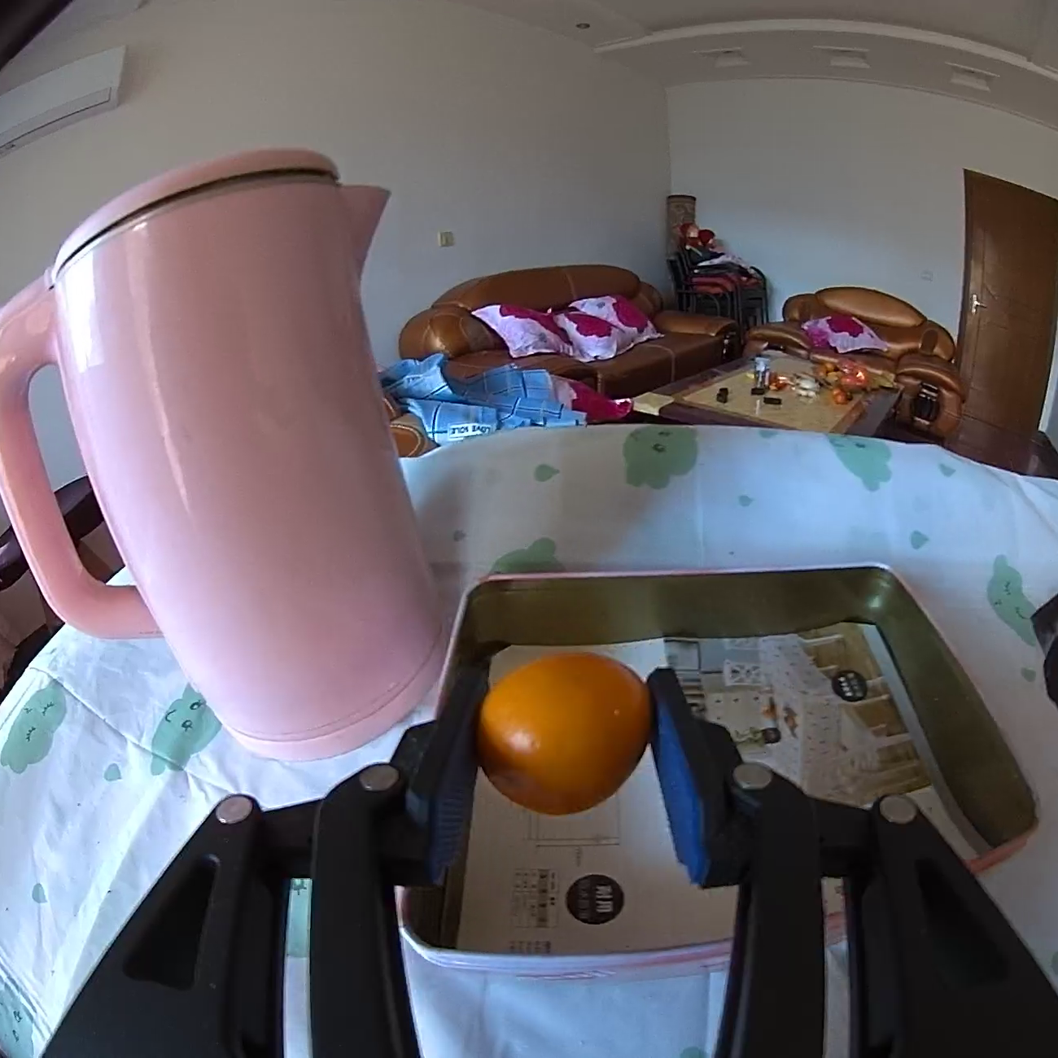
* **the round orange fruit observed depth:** 9.1 cm
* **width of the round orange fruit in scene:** 3.5 cm
